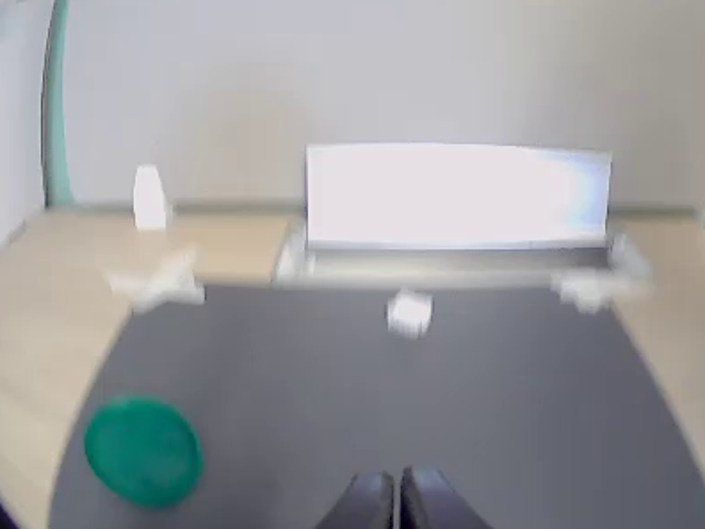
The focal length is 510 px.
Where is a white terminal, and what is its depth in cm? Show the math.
Pixel: (408, 314)
Opposite edges: (386, 309), (430, 319)
Size in pixels = √((430 - 386)² + (319 - 309)²) = 45 px
True size ≈ 3.2 cm
Depth = focal length × true size / size in pixels = 510 × 3.2 / 45 = 36.3 cm
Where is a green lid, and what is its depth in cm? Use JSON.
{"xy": [143, 451], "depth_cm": 21.0}
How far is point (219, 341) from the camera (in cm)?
32.8
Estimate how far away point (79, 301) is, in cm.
34.8
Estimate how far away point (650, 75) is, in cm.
47.3
